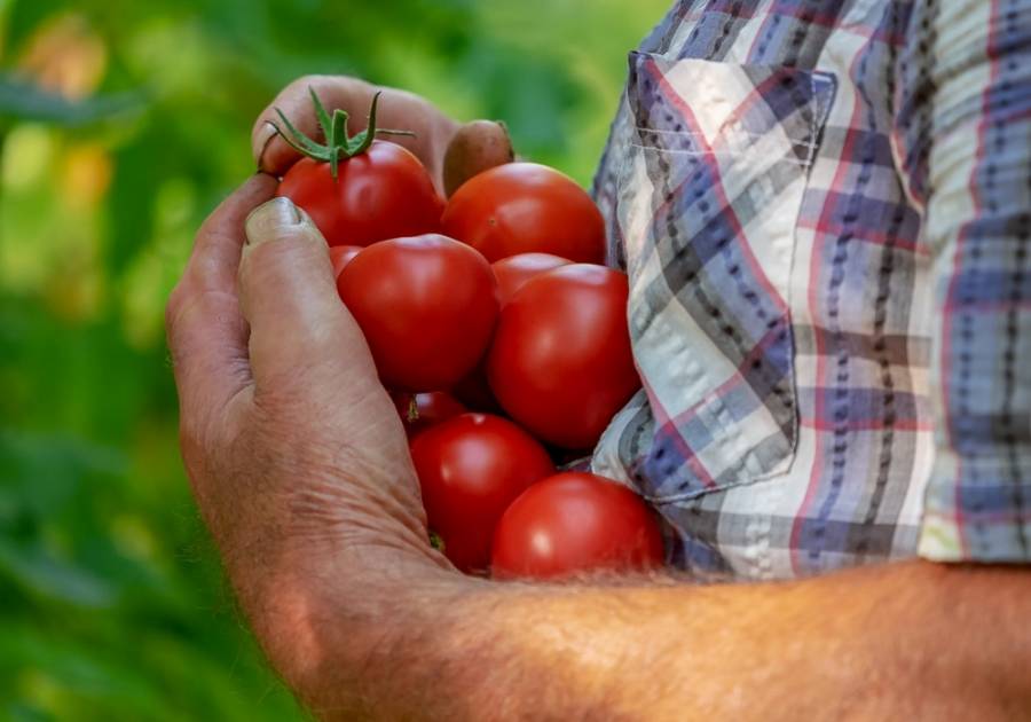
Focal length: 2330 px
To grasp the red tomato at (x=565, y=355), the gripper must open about 49 millimetres.
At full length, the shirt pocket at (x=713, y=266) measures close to 136 millimetres.
